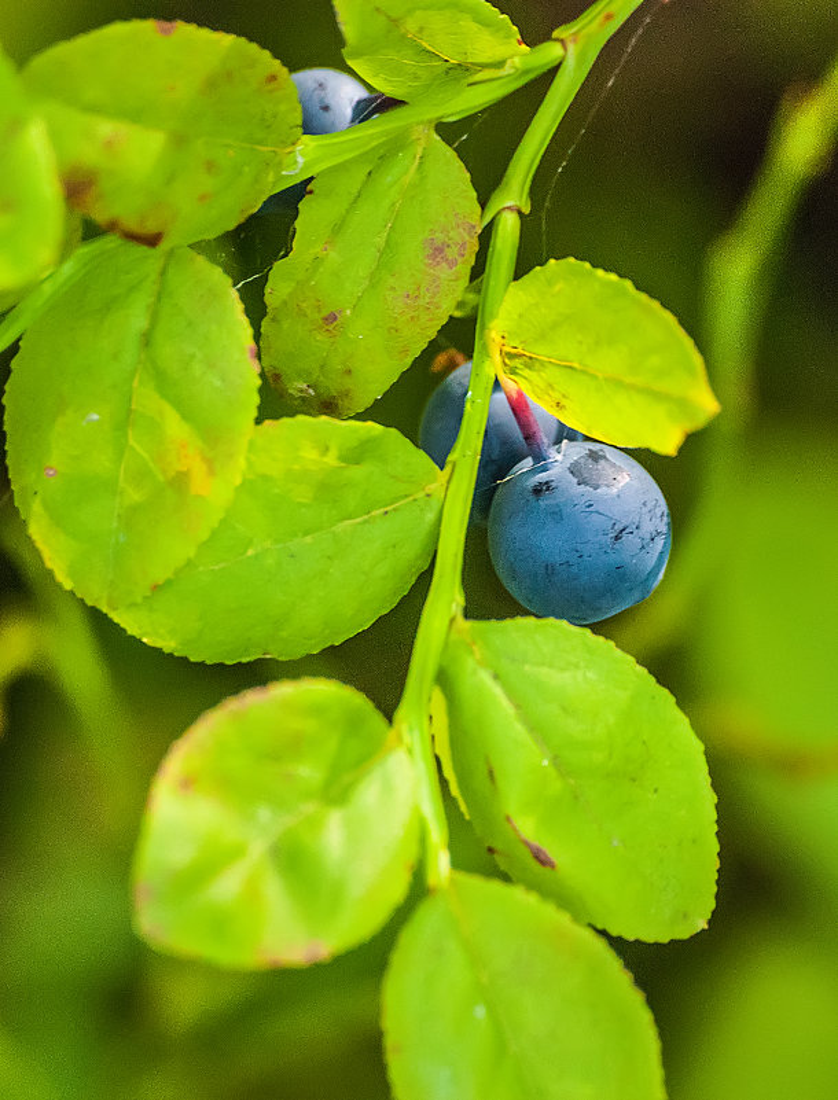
Estimate the camera's range to the young leaf at pixel x=302, y=545. In mm, please. -> 71 millimeters
How far is the spot at pixel x=264, y=533 away from the spot at pixel x=162, y=326 in mm? -> 10 millimeters
For the log: distance between the young leaf at pixel x=302, y=545 and the leaf with red spot at pixel x=580, y=776 in mm? -> 15 millimeters
What is the distance between the camera and the blueberry at pixel x=580, y=533 in mm? -> 80 millimeters
Need depth of the leaf with red spot at pixel x=580, y=776 from the camera. In mm, please. -> 70 millimeters
